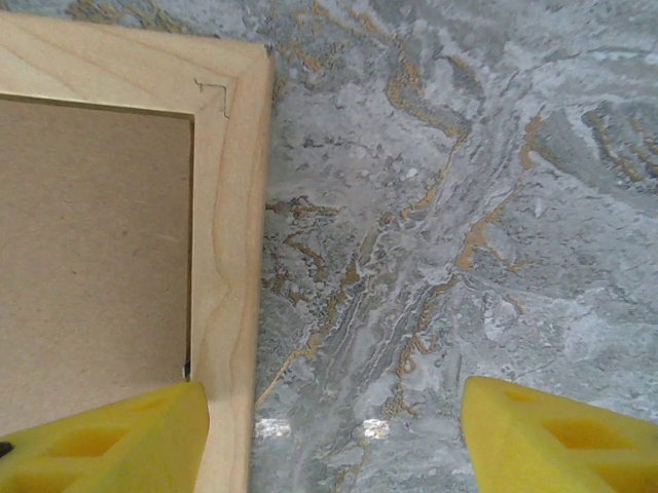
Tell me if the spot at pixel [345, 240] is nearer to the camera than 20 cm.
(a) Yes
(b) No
a
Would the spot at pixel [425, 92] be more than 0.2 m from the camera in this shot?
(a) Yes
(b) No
b
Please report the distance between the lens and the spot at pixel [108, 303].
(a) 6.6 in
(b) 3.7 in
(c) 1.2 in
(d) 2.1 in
b
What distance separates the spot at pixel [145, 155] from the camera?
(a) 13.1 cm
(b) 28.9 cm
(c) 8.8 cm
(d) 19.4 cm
c
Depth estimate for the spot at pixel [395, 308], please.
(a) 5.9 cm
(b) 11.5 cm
b
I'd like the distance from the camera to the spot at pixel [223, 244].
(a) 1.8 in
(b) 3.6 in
b
